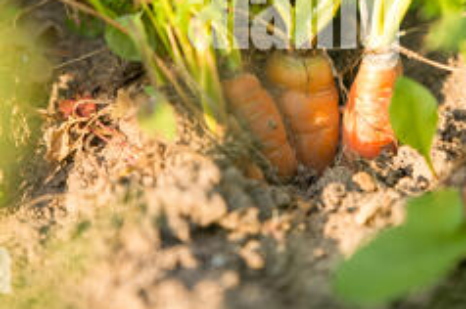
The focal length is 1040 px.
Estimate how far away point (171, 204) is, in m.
0.445
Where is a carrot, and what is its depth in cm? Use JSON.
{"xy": [308, 104], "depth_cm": 54.2}
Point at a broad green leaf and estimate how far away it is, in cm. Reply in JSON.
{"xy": [418, 249], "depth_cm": 37.8}
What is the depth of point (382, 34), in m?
0.530
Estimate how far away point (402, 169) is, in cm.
53.8
